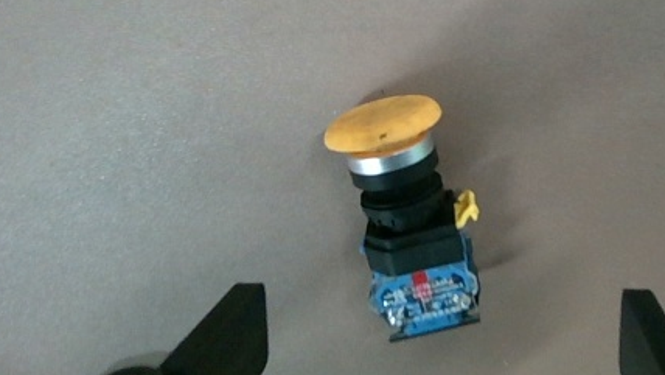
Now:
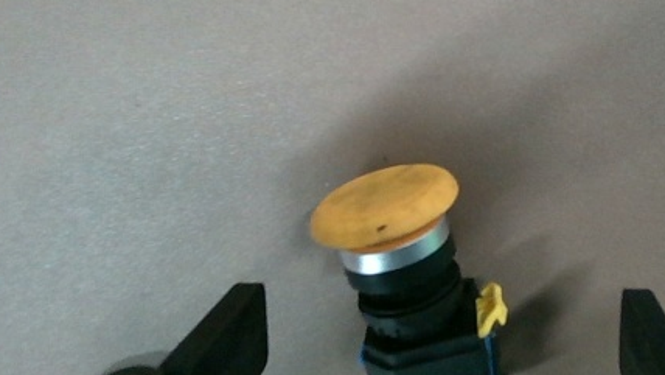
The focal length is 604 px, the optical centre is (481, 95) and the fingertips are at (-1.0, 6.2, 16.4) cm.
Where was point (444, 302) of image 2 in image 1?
[429, 200]
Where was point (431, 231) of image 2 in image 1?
[420, 141]
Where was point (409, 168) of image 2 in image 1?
[402, 97]
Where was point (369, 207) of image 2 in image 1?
[372, 122]
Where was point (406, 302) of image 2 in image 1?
[399, 198]
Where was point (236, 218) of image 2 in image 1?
[260, 139]
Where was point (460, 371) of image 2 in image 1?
[441, 253]
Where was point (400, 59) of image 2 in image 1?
[395, 11]
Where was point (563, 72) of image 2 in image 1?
[528, 24]
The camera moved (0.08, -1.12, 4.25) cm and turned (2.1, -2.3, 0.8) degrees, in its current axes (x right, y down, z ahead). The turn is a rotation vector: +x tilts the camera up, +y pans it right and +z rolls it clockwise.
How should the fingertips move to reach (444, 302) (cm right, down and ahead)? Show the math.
In image 1: (429, 200)
Lens distortion: small
Without the rotation = (429, 200) rotated by (-2.1, 2.3, -0.8) degrees = (455, 223)
Shift in y = 223 - 302 = -79 px
Pixels from centre = 223 - 95 = 128 px
Depth = (focal length * move down - pixels from centre * move ahead) / shift = (604 * (-1.12) - 128 * 4.25) / (-79) = (-676.48 - 544) / (-79) = -1220.48 / (-79) = 15.4 cm
Right of the camera = (x - centre x) * depth / focal length = (444 - 481) * 15.4 / 604 = -0.9 cm
Down from the camera = (y - centre y) * depth / focal length = (302 - 95) * 15.4 / 604 = 5.3 cm
From the fingertips = (right, down, depth) - fingertips = (-0.9, 5.3, 15.4) - (-1.0, 6.2, 16.4) = (0.1, -0.9, -1.0) cm
Would the fingertips close on that exact spot? maybe
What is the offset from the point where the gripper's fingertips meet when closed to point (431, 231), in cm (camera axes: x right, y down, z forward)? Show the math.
In image 1: (420, 141)
Lens distortion: small
Without the rotation = (420, 141) rotated by (-2.1, 2.3, -0.8) degrees = (445, 164)
Shift in y = 164 - 231 = -67 px
Pixels from centre = 164 - 95 = 69 px
Depth = (focal length * move down - pixels from centre * move ahead) / shift = (604 * (-1.12) - 69 * 4.25) / (-67) = (-676.48 - 293.25) / (-67) = -969.73 / (-67) = 14.5 cm
Right of the camera = (x - centre x) * depth / focal length = (431 - 481) * 14.5 / 604 = -1.2 cm
Down from the camera = (y - centre y) * depth / focal length = (231 - 95) * 14.5 / 604 = 3.3 cm
From the fingertips = (right, down, depth) - fingertips = (-1.2, 3.3, 14.5) - (-1.0, 6.2, 16.4) = (-0.2, -2.9, -1.9) cm
Would the fingertips close on that exact spot? no
